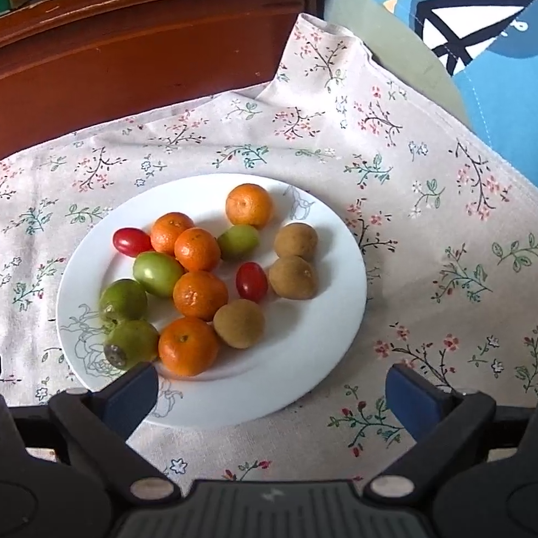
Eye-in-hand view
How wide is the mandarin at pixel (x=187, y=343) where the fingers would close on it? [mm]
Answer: 34
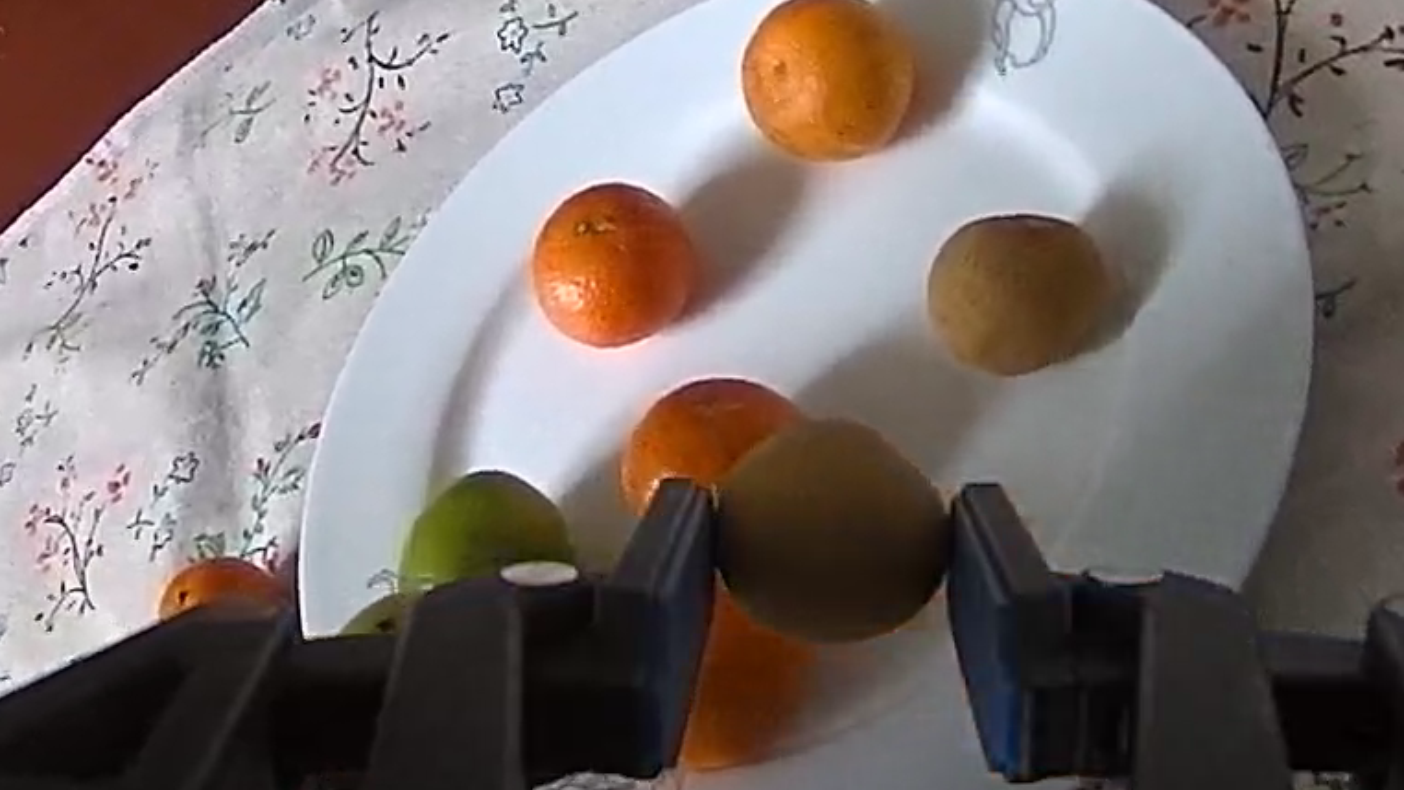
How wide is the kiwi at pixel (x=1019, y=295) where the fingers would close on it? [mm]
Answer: 30
